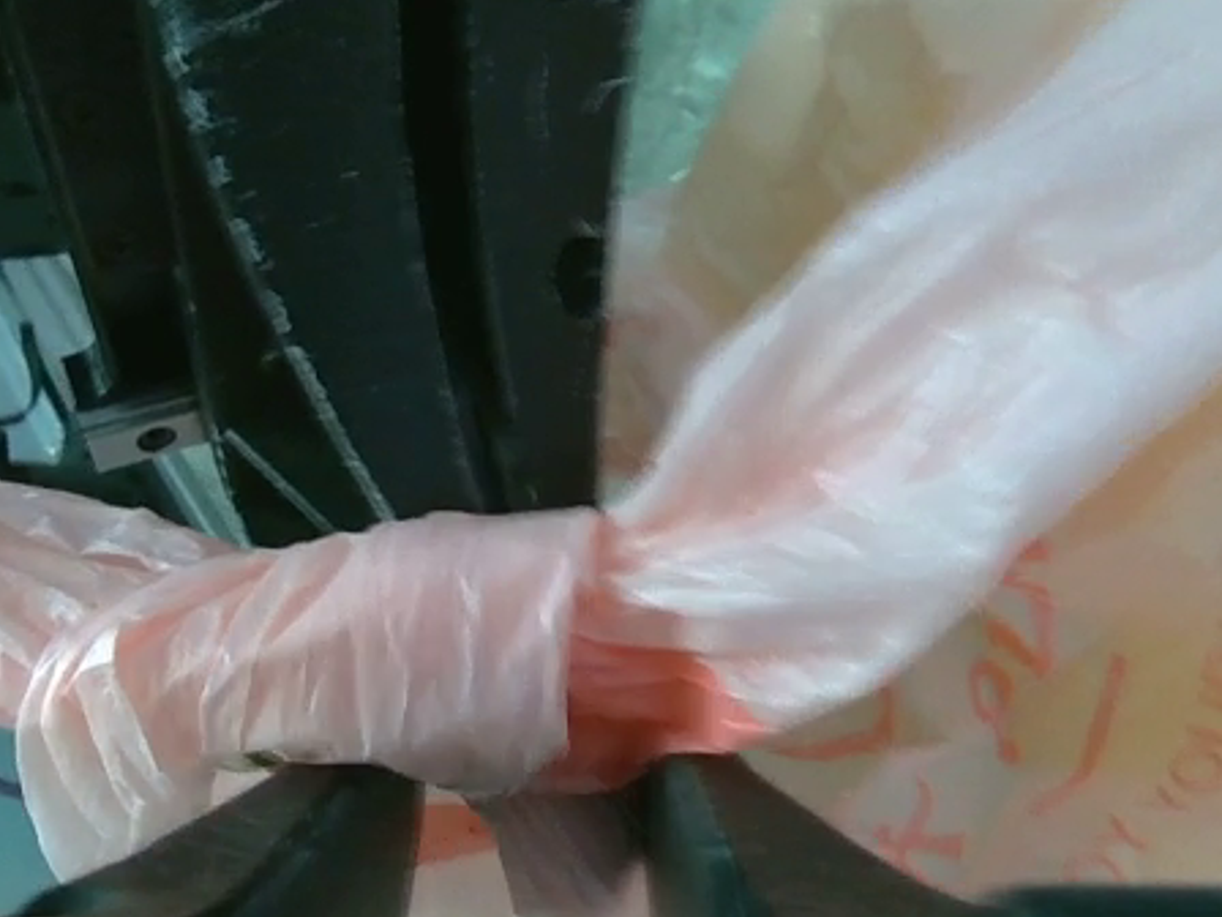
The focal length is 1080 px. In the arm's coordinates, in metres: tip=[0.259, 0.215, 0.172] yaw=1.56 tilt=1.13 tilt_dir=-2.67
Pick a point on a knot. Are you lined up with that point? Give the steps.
Knot: at (407, 645)
Spot straight below the gripper: (528, 703)
Error right in the image: about 0.018 m (as if seen from straight overhead; perspective puts the point's pixel left of the landing spot)
Error up in the image: about 0.008 m
Image right, in the arm's axes = (cos(yaw), sin(yaw)) = (cos(1.56), sin(1.56)) = (0.011, 1.000)
Image up, in the arm's axes = (-sin(yaw), cos(yaw)) = (-1.000, 0.011)
Move = error right * image right + error up * image up = 0.018 * (0.011, 1.000) + 0.008 * (-1.000, 0.011) = (-0.008, 0.018) m
Target = tip + move = (0.259, 0.215) + (-0.008, 0.018) = (0.251, 0.233) m
Length of the move = sqrt((-0.008)^2 + 0.018^2) = 0.01970 m
Lined up (within 0.02 m)? 0.01970 < 0.02, so yes
